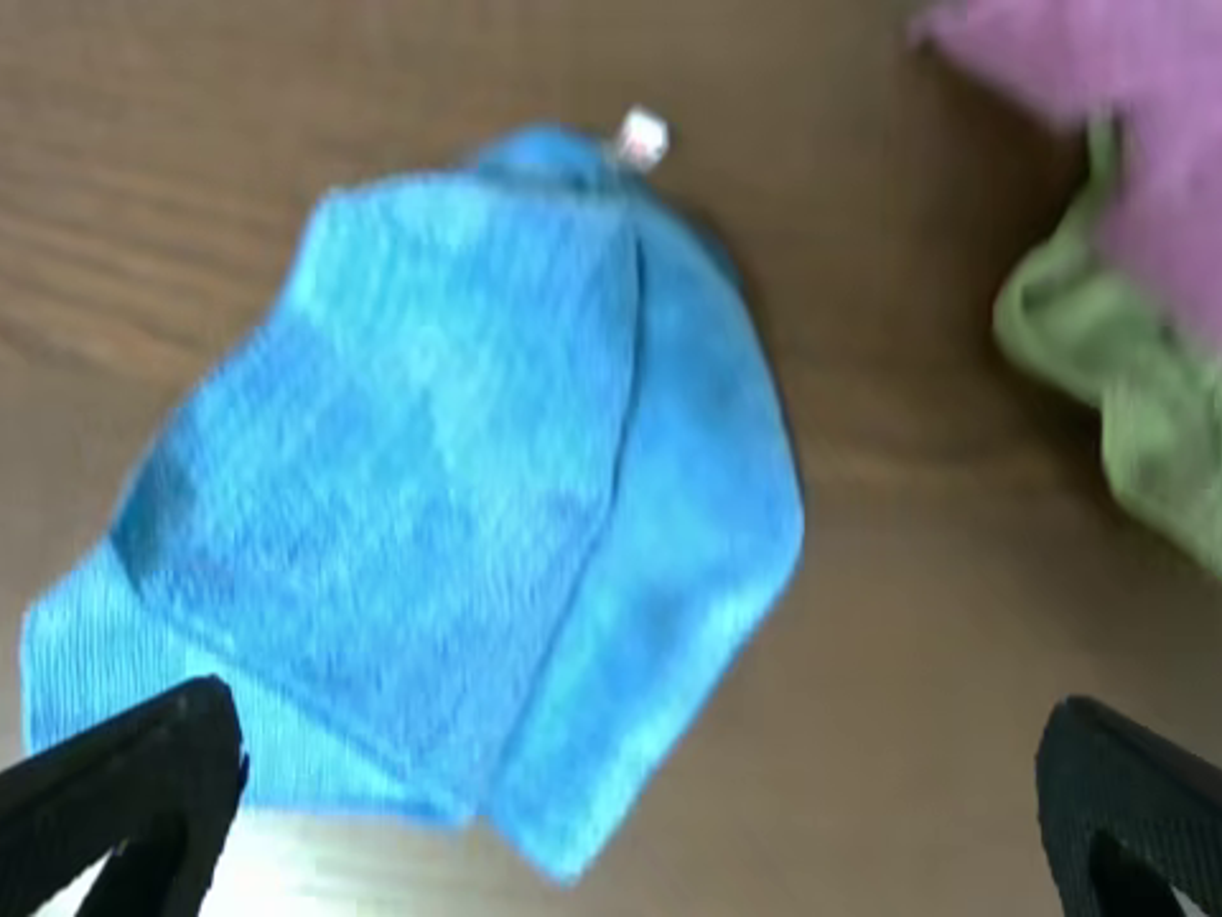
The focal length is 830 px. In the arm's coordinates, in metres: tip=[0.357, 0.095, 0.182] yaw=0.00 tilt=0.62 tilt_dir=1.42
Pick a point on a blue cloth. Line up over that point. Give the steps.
Blue cloth: at (456, 523)
Spot straight below the gripper: (578, 661)
Gap right in the image ≈ -0.040 m
Gap up in the image ≈ 0.043 m
Image right, in the arm's axes = (cos(yaw), sin(yaw)) = (cos(0.00), sin(0.00)) = (1.000, 0.000)
Image up, in the arm's axes = (-sin(yaw), cos(yaw)) = (0.000, 1.000)
Move = gap right × image right + gap up × image up = -0.040 × (1.000, 0.000) + 0.043 × (0.000, 1.000) = (-0.040, 0.043) m
New position = tip + move = (0.357, 0.095) + (-0.040, 0.043) = (0.317, 0.138) m
Length of the move = √((-0.040)² + 0.043²) = 0.059 m
Lined up before moving (within 0.02 m)? 0.059 ≥ 0.02, so no
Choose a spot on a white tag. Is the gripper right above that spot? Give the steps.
White tag: at (645, 131)
Spot straight below the gripper: (578, 661)
Gap right in the image ≈ 0.023 m
Gap up in the image ≈ 0.194 m
Image right, in the arm's axes = (cos(yaw), sin(yaw)) = (cos(0.00), sin(0.00)) = (1.000, 0.000)
Image up, in the arm's axes = (-sin(yaw), cos(yaw)) = (0.000, 1.000)
Move = gap right × image right + gap up × image up = 0.023 × (1.000, 0.000) + 0.194 × (0.000, 1.000) = (0.023, 0.194) m
New position = tip + move = (0.357, 0.095) + (0.023, 0.194) = (0.380, 0.289) m
Length of the move = √(0.023² + 0.194²) = 0.195 m
Lined up (within 0.02 m)? 0.195 ≥ 0.02, so no
